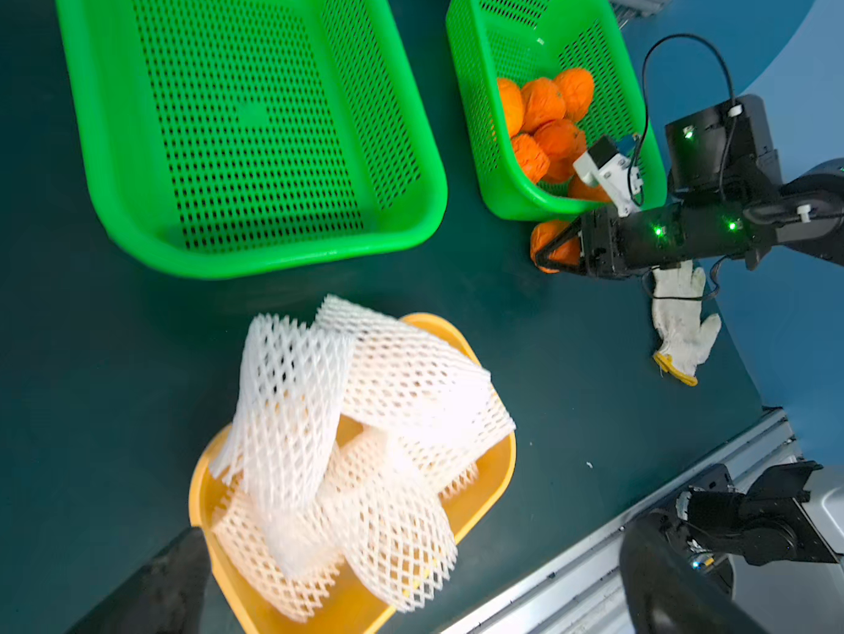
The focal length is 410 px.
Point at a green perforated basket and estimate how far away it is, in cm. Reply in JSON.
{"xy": [257, 140], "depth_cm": 39.6}
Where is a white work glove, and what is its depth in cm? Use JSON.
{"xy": [689, 339], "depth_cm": 58.6}
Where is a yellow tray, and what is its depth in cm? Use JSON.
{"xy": [351, 612], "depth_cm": 28.1}
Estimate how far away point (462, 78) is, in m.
0.51
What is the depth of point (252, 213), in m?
0.38
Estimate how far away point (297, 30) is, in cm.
44.6
